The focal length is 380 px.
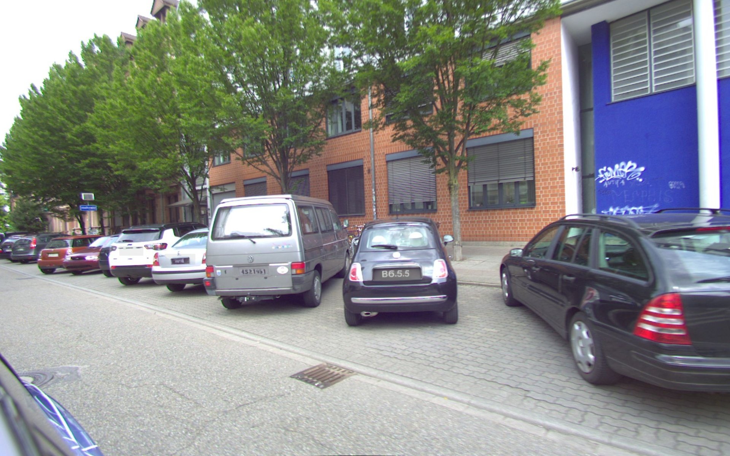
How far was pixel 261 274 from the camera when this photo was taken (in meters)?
6.06

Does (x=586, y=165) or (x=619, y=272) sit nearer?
(x=619, y=272)

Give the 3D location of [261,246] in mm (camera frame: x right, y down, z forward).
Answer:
(-1561, 311, 6016)

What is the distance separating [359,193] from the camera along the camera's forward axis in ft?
57.1

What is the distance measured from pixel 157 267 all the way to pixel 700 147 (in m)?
14.2

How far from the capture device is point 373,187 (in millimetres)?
16466

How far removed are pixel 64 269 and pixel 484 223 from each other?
1511 cm

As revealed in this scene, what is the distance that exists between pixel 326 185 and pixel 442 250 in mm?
13932

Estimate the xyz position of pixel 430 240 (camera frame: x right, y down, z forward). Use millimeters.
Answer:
(939, 174, 5034)

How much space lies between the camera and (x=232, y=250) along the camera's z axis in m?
6.09

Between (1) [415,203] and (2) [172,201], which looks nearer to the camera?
(1) [415,203]

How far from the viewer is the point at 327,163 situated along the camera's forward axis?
18.4 m

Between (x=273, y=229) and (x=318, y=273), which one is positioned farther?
(x=273, y=229)

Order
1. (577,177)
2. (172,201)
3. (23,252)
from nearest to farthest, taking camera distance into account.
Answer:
(577,177) < (23,252) < (172,201)

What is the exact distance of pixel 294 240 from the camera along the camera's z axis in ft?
19.6

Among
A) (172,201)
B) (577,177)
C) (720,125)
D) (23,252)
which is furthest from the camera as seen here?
(172,201)

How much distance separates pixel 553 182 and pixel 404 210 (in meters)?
5.75

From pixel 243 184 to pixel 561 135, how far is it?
17688 millimetres

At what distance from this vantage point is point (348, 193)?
20455 mm

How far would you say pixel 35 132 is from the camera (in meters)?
22.1

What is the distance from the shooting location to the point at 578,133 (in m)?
13.6

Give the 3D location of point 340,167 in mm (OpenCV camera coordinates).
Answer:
(-891, -2710, 17830)

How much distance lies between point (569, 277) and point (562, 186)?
9.45 m
